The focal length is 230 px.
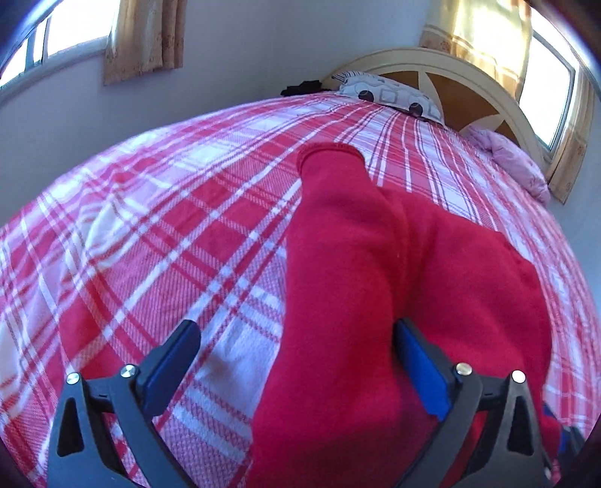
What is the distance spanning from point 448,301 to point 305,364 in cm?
8.9

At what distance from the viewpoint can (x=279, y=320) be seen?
0.105 metres

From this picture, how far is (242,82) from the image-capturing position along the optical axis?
1006mm

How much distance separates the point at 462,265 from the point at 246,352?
13.4 centimetres

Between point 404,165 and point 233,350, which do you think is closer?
point 233,350

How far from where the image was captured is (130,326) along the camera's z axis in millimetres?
85

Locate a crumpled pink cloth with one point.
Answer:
[515,165]

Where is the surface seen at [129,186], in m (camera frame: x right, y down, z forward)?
(-0.136, -0.056, 0.146)

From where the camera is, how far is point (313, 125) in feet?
0.981

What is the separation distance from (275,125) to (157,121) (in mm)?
844

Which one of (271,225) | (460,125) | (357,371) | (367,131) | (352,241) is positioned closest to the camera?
(357,371)

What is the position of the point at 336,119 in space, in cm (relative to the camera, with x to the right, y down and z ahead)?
(7.5, -24.3, 35.7)

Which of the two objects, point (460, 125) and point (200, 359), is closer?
point (200, 359)

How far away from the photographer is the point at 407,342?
0.282 ft

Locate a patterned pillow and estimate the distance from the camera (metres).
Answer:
[391,94], 0.719 metres

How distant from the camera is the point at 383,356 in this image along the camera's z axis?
0.270ft

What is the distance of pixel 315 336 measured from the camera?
0.273 feet

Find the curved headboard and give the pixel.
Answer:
(451, 68)

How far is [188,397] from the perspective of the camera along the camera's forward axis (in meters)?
0.076

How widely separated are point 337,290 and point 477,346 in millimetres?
88

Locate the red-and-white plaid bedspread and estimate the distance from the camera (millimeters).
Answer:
(150, 225), 125 millimeters

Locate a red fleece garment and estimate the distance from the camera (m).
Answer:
(357, 282), 0.092 m
